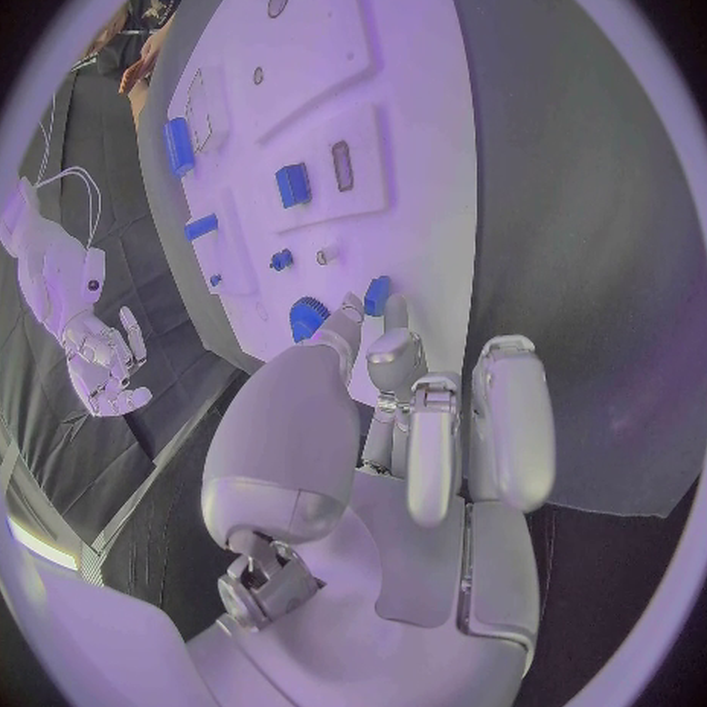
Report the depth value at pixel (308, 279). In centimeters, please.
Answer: Estimated at 18.6cm.
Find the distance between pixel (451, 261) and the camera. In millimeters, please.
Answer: Approximately 110mm.
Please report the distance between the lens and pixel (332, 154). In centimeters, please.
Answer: 10.6cm or so.
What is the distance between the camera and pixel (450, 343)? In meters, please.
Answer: 0.139m or so.
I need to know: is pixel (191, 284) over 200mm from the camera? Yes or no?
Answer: yes
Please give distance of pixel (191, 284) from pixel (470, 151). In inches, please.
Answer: ~22.3in
